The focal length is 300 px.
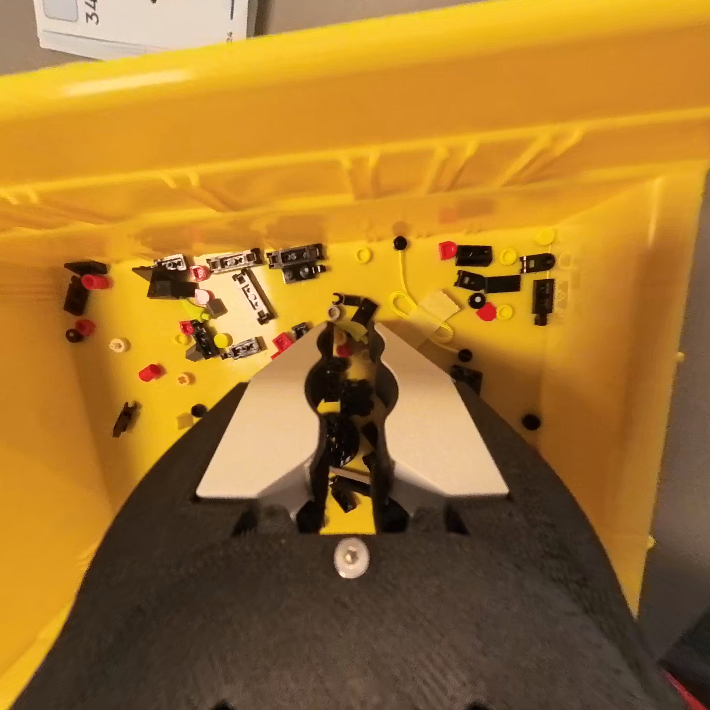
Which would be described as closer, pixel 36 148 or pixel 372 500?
pixel 36 148

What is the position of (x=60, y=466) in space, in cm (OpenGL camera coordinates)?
(-16.3, -6.2, -16.5)

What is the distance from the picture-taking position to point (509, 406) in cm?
15.9

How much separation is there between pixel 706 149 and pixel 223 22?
17.8 centimetres

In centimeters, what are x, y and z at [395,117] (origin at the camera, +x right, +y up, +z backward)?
(0.8, 4.9, -6.2)

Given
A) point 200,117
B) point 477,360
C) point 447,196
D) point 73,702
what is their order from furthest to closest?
point 477,360 → point 447,196 → point 200,117 → point 73,702

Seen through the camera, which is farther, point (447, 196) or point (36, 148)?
point (447, 196)

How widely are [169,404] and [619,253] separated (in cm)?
22.5

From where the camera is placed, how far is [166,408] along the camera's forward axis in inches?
6.87

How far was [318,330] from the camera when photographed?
0.402 feet

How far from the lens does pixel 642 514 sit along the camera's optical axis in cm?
11.6

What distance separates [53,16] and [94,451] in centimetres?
21.9

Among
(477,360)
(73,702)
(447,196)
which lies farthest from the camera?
(477,360)

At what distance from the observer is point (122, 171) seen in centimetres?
7.4

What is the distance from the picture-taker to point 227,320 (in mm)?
162

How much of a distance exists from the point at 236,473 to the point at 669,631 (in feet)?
0.924

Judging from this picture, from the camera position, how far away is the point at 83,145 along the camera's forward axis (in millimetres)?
64

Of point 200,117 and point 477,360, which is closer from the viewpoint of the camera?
point 200,117

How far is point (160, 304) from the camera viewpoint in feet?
0.531

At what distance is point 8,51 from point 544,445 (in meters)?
0.331

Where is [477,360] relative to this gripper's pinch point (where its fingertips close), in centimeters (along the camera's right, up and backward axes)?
(6.4, -1.8, -0.3)

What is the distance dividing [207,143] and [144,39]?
5.11 inches

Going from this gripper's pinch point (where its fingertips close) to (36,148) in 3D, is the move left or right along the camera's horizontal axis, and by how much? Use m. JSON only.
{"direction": "left", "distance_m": 0.068}

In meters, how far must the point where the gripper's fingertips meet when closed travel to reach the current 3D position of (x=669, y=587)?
0.238

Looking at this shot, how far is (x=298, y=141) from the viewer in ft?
0.221

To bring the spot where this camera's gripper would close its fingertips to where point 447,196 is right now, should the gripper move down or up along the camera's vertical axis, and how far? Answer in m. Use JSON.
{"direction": "up", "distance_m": 0.039}

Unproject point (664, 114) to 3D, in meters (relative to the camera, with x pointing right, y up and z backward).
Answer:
(0.068, 0.053, -0.065)
